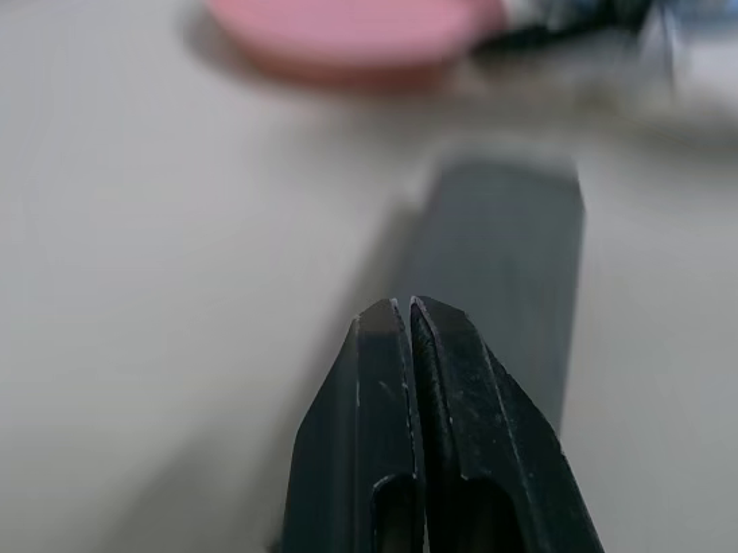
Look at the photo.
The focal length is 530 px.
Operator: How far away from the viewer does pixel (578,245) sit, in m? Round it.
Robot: It's 0.21 m away.
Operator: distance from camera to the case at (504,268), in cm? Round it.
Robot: Roughly 19 cm.
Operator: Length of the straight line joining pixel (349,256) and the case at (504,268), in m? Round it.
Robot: That's roughly 0.06 m.
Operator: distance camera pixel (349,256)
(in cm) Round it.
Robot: The camera is 21 cm from pixel (349,256).
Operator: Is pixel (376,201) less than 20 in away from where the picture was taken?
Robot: Yes
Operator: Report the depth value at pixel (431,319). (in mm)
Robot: Somewhere near 81 mm.
